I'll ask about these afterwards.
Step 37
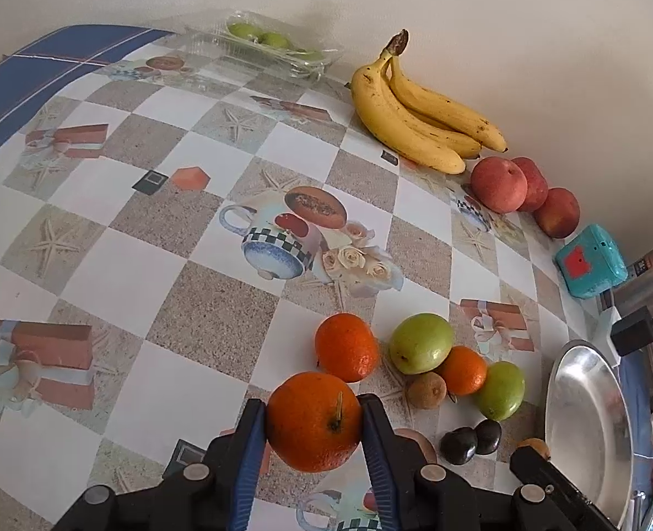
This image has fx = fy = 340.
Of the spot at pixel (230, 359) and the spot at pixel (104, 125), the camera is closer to the spot at pixel (230, 359).
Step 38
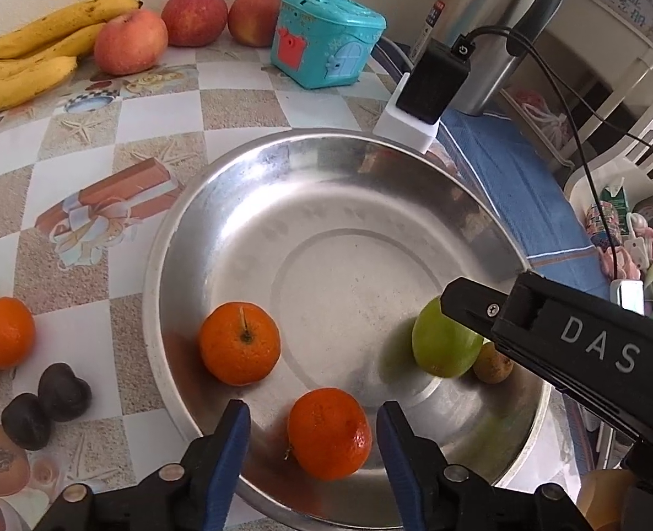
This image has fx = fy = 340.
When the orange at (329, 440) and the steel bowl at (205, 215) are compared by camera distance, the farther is the steel bowl.
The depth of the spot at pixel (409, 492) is 69mm.
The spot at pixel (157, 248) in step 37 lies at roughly 206mm from the camera.
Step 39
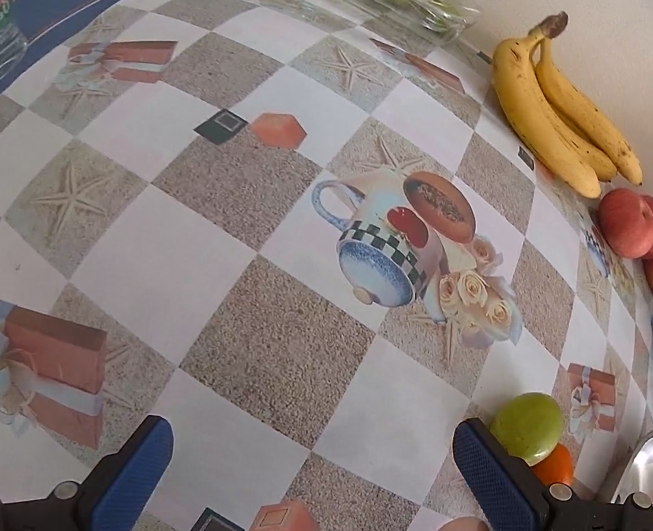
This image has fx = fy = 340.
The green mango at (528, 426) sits 130mm from the camera.
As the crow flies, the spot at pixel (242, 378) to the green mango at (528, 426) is 137mm.
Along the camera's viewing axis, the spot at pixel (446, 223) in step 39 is 192mm out.
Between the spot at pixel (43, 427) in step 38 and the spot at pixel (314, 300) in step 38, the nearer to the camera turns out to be the spot at pixel (43, 427) in step 38.
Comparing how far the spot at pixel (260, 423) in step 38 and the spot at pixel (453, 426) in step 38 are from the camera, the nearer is the spot at pixel (260, 423) in step 38.
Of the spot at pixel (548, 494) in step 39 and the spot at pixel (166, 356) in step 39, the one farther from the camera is the spot at pixel (166, 356) in step 39.
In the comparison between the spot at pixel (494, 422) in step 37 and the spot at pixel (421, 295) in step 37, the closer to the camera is the spot at pixel (494, 422) in step 37.
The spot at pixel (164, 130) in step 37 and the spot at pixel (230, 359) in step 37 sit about 216mm from each other.
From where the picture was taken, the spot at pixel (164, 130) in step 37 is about 265mm away.
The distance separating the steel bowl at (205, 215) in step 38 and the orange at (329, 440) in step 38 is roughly 123mm.
